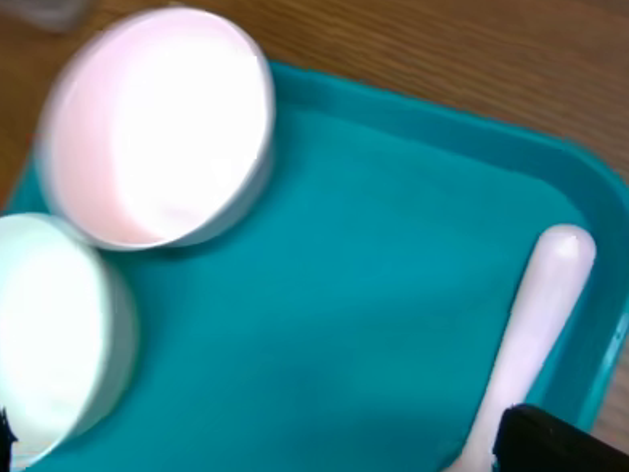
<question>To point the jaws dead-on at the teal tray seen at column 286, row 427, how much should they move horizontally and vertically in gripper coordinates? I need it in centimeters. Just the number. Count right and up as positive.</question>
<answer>+1.5, -10.6</answer>
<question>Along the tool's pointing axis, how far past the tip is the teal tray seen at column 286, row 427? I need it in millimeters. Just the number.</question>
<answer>109</answer>
